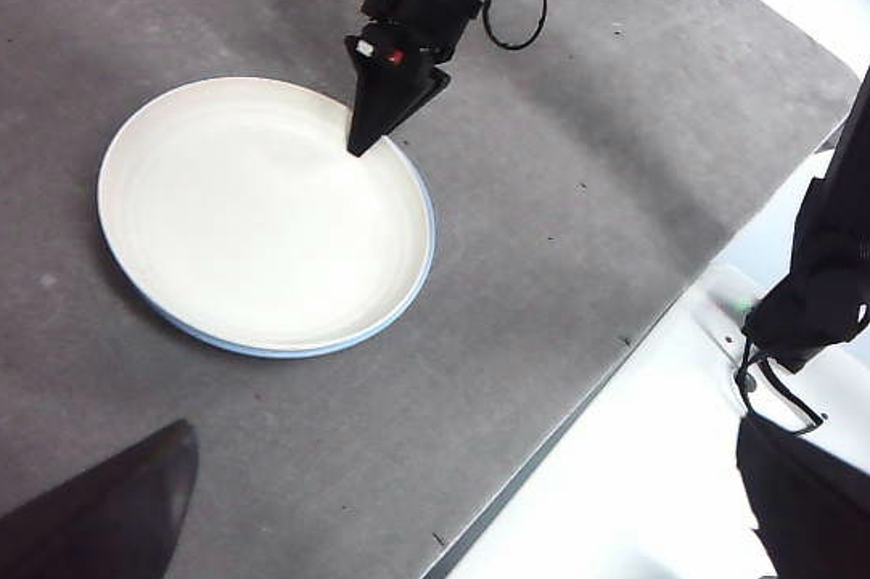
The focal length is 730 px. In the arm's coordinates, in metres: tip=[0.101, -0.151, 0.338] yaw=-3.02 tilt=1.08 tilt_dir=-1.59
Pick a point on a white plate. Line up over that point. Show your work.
White plate: at (258, 214)
Going straight down, the gripper lands: below the picture
Gap right in the picture ≈ -0.081 m
Gap up in the picture ≈ 0.304 m
Picture right, in the arm's axes = (cos(yaw), sin(yaw)) = (cos(-3.02), sin(-3.02)) = (-0.993, -0.121)
Picture up, in the arm's axes = (-sin(yaw), cos(yaw)) = (0.121, -0.993)
Move = gap right * picture right + gap up * picture up = -0.081 * (-0.993, -0.121) + 0.304 * (0.121, -0.993) = (0.117, -0.292) m
Goal = tip + move = (0.101, -0.151) + (0.117, -0.292) = (0.218, -0.443) m
Distance to move = sqrt(0.117^2 + (-0.292)^2) = 0.315 m
Lined up before moving (within 0.02 m)? 0.315 >= 0.02, so no
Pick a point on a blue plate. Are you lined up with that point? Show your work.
Blue plate: at (422, 237)
Going straight down, the gripper lands: below the picture
Gap right in the picture ≈ 0.038 m
Gap up in the picture ≈ 0.312 m
Picture right, in the arm's axes = (cos(yaw), sin(yaw)) = (cos(-3.02), sin(-3.02)) = (-0.993, -0.121)
Picture up, in the arm's axes = (-sin(yaw), cos(yaw)) = (0.121, -0.993)
Move = gap right * picture right + gap up * picture up = 0.038 * (-0.993, -0.121) + 0.312 * (0.121, -0.993) = (0.000, -0.314) m
Goal = tip + move = (0.101, -0.151) + (0.000, -0.314) = (0.101, -0.465) m
Distance to move = sqrt(0.000^2 + (-0.314)^2) = 0.314 m
Lined up (within 0.02 m)? 0.314 >= 0.02, so no
